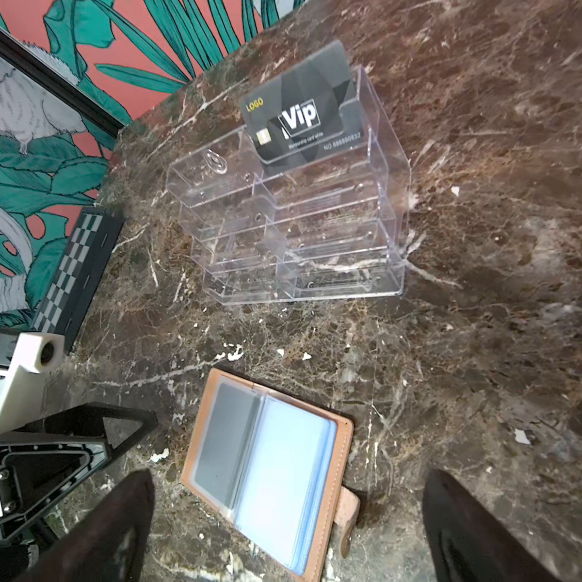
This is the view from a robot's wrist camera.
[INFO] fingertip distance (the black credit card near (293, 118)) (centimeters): 21.7
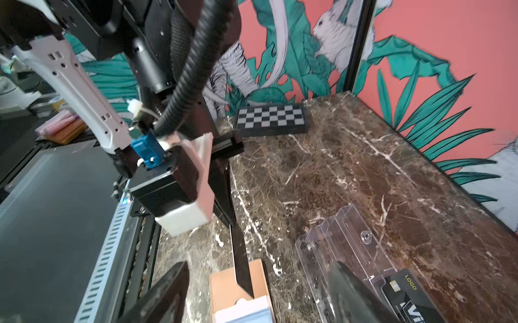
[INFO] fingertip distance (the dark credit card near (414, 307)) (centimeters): 25.7
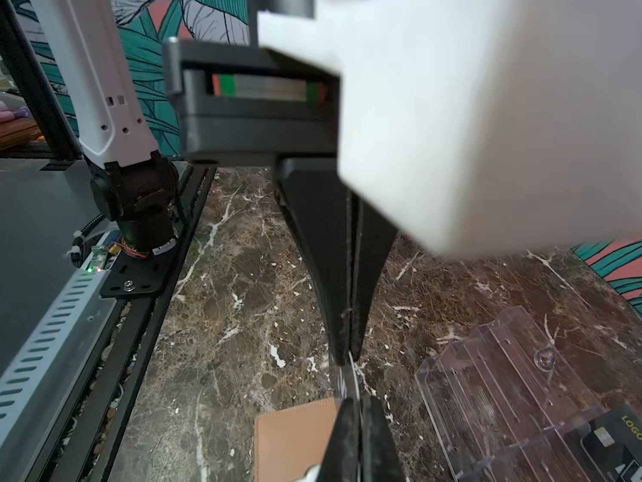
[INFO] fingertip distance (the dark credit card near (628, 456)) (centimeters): 25.2
